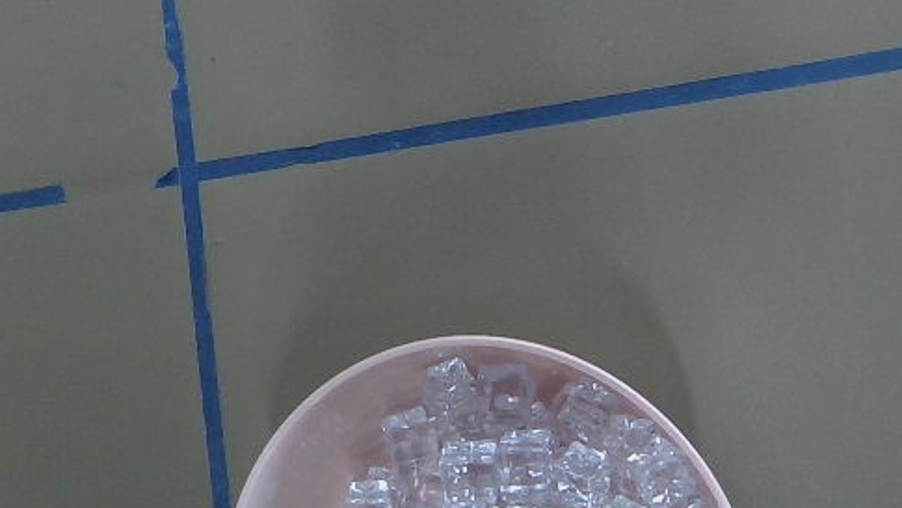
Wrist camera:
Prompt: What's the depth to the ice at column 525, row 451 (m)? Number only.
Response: 0.377

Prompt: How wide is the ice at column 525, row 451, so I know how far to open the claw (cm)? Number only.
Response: 2.4

